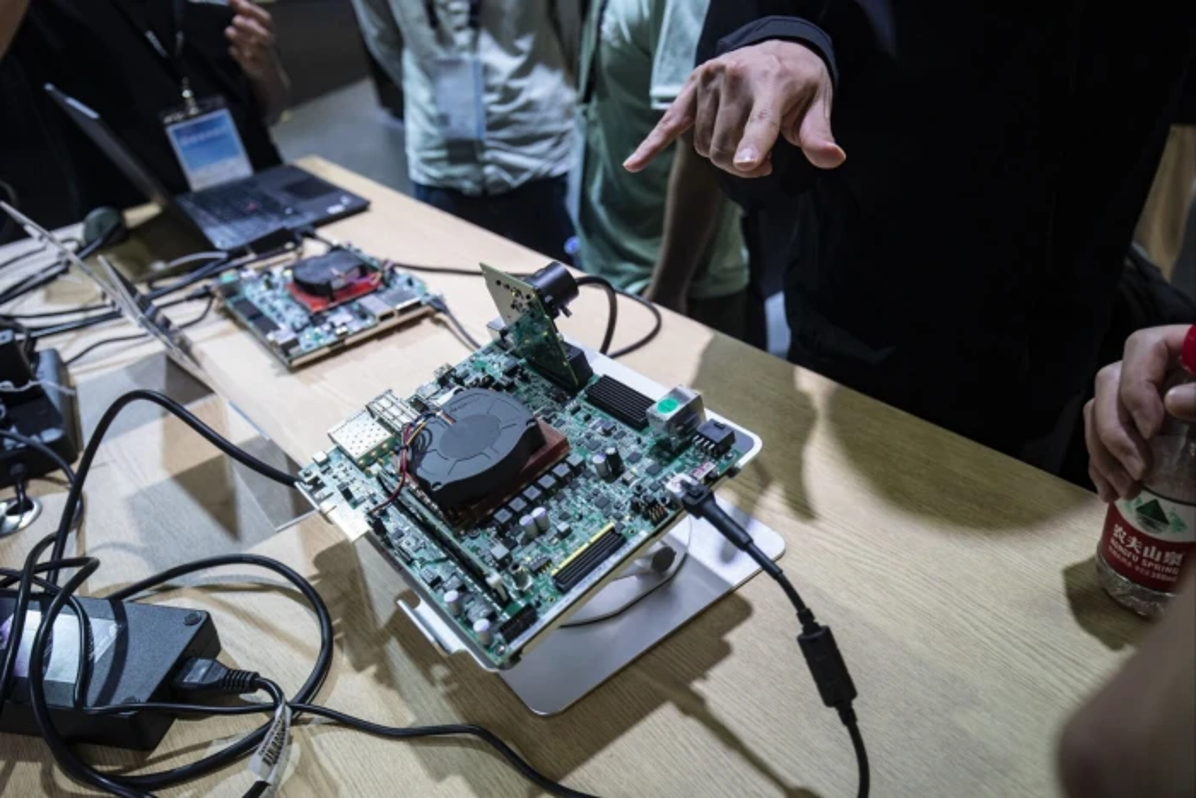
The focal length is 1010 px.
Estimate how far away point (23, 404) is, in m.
0.816
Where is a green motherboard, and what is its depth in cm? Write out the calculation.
Pixel: (530, 498)
Edge pixels: (322, 511), (749, 446)
Apparent span = sqrt((749 - 322)**2 + (511 - 446)**2) = 432 px
Real span ~ 25.1 cm
Distance from the camera = focal length * real span / apparent span = 1010 * 25.1 / 432 = 58.7 cm
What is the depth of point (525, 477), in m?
0.586
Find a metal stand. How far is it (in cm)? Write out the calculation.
Pixel: (638, 612)
Edge pixels: (521, 698), (761, 523)
Apparent span = sqrt((761 - 521)**2 + (698 - 523)**2) = 297 px
Real span ~ 18.0 cm
Distance from the camera = focal length * real span / apparent span = 1010 * 18.0 / 297 = 61.2 cm
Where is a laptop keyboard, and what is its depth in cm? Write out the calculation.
Pixel: (241, 205)
Edge pixels: (195, 197), (291, 212)
Apparent span = sqrt((291 - 195)**2 + (212 - 197)**2) = 97 px
Real span ~ 10.4 cm
Distance from the camera = focal length * real span / apparent span = 1010 * 10.4 / 97 = 108.3 cm
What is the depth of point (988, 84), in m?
0.737
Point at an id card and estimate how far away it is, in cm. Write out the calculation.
Pixel: (207, 144)
Edge pixels: (185, 110), (229, 180)
Apparent span = sqrt((229 - 185)**2 + (180 - 110)**2) = 83 px
Real span ~ 9.2 cm
Distance from the camera = focal length * real span / apparent span = 1010 * 9.2 / 83 = 112.0 cm
